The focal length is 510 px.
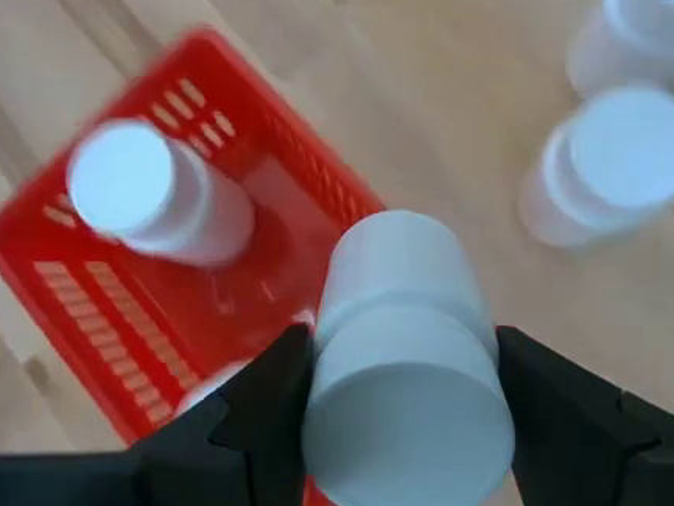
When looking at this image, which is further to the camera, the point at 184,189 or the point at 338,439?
the point at 184,189

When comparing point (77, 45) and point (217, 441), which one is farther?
point (77, 45)

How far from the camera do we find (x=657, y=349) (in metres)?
0.191

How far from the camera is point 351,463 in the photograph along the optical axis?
0.257ft

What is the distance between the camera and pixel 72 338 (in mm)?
176

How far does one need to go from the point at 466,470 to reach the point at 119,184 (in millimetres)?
131

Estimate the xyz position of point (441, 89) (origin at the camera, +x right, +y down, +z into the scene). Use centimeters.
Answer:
(4.5, -7.0, 21.6)

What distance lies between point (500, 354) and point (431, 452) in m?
0.027

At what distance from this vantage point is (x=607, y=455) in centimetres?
6.1

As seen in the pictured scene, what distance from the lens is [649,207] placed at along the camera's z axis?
13.4 centimetres

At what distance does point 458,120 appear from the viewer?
213mm

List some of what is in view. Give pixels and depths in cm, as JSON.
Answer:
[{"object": "held pill bottle", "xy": [403, 385], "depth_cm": 7.5}]

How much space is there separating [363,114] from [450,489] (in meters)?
0.174

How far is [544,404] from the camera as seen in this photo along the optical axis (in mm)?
77

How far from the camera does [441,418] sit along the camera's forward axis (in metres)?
0.075

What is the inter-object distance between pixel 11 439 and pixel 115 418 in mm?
108

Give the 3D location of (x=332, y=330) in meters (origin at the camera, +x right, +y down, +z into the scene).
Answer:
(-0.001, 0.014, 0.093)

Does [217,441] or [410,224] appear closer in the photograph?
[217,441]
